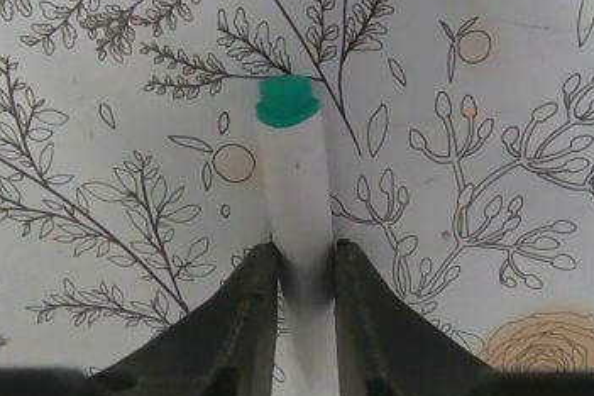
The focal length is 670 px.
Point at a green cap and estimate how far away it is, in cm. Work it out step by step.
Location: (286, 104)
Edge pixels: (257, 107), (313, 93)
Span in the image = √((313 − 257)² + (107 − 93)²) = 58 px
Physical span ≈ 1.1 cm
Depth = focal length × physical span ÷ span in the image = 670 × 1.1 ÷ 58 = 12.7 cm
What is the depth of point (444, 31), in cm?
13.0
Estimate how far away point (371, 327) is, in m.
0.09
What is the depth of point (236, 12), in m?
0.13
